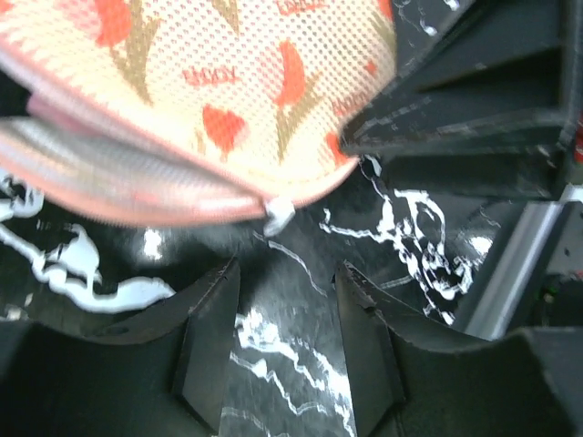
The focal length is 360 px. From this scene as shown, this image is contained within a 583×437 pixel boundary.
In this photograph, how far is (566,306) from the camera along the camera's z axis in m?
0.256

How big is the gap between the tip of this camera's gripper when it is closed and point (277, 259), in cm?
3.4

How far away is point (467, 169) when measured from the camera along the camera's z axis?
0.573ft

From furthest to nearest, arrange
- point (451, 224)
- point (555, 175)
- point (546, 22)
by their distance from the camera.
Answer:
point (451, 224) > point (555, 175) > point (546, 22)

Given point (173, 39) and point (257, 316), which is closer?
point (173, 39)

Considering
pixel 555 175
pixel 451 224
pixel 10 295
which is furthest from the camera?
pixel 451 224

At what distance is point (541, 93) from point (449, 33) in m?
0.040

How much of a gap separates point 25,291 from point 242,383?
102mm

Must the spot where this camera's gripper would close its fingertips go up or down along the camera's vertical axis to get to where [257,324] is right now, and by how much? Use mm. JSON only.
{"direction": "down", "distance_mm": 32}

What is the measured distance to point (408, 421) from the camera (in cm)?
6.7

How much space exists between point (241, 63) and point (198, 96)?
24 millimetres

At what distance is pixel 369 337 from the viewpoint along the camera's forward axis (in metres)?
0.091

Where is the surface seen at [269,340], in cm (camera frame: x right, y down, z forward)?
(-1.2, 6.0, 17.9)

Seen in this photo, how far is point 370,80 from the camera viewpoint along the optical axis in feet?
0.532

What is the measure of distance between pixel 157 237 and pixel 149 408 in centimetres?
10.2

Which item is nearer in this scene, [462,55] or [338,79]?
[462,55]

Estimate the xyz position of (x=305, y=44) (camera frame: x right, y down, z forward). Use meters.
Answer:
(0.005, -0.075, 0.149)

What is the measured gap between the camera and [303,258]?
0.189 metres

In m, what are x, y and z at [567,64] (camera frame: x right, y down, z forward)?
(0.078, -0.045, 0.100)

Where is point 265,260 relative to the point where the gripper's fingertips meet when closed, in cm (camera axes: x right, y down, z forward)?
(-1.2, 0.0, 3.0)

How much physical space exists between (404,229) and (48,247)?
18.6cm

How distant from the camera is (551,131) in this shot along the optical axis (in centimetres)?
10.3

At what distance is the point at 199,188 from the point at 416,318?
79mm

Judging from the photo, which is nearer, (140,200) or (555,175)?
(140,200)

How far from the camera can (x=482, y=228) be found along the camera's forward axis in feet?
0.841

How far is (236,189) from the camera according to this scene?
4.89 inches

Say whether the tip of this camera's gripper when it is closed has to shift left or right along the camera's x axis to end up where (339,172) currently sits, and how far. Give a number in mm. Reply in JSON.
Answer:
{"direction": "right", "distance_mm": 21}
